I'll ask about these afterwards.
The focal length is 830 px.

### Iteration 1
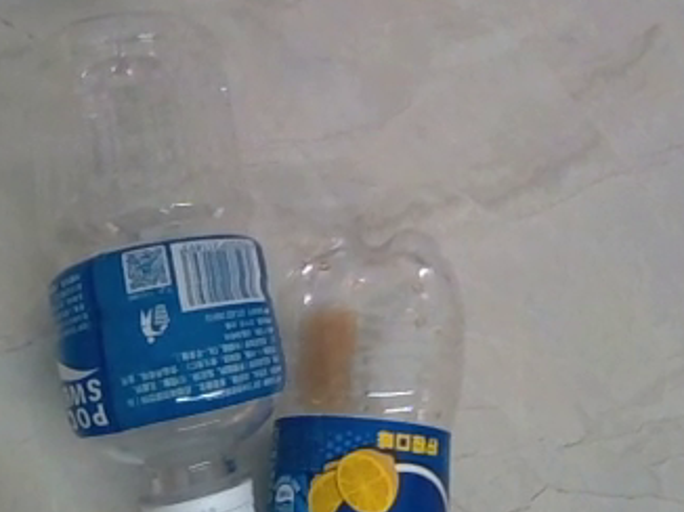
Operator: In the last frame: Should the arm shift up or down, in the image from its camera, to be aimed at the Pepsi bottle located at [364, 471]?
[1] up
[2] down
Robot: [2]

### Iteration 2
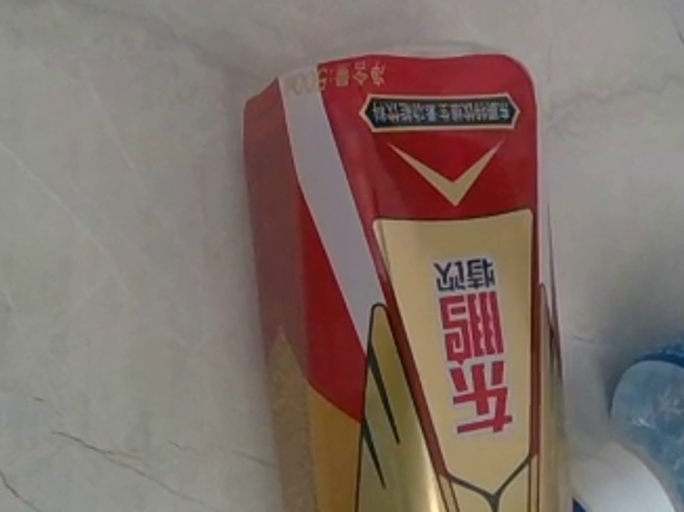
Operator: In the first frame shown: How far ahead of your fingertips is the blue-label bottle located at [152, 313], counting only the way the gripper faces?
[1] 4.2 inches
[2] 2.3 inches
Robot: [1]

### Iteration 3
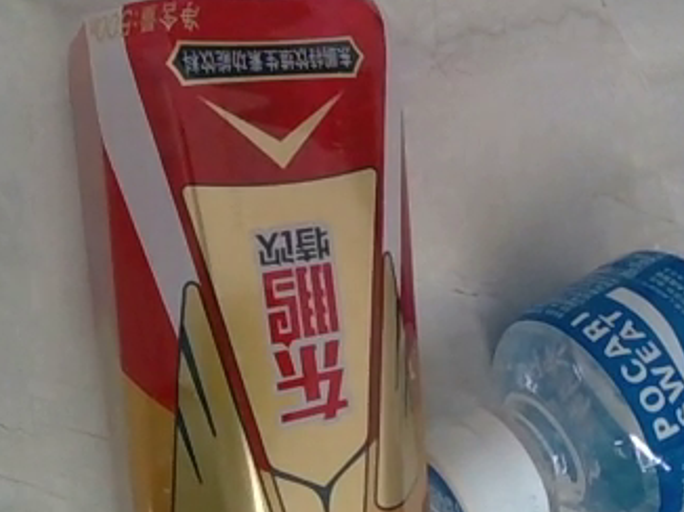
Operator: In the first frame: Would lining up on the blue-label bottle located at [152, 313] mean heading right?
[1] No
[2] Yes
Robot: [1]

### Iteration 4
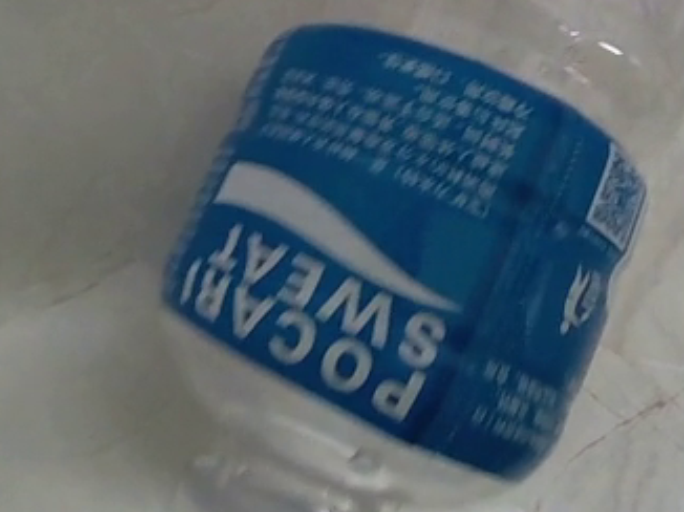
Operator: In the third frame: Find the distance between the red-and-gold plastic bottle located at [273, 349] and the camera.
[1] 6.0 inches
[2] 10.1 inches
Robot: [1]
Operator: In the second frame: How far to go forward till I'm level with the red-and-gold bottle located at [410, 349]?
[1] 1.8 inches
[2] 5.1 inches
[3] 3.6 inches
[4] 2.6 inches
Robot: [4]
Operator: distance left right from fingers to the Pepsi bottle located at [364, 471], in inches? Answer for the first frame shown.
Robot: 0.3 inches to the right
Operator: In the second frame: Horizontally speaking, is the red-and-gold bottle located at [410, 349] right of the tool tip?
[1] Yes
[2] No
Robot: [1]
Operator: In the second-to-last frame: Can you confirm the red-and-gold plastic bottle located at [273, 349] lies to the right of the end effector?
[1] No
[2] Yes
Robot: [1]
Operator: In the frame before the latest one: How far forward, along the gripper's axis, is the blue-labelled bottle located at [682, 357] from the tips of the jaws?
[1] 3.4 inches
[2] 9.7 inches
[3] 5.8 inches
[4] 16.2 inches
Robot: [1]
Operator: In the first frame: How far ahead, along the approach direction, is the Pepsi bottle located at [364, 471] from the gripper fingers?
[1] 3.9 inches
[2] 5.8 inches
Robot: [1]
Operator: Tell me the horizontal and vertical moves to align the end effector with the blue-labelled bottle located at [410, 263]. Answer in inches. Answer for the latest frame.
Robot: 0.3 inches to the right, then 0.6 inches up
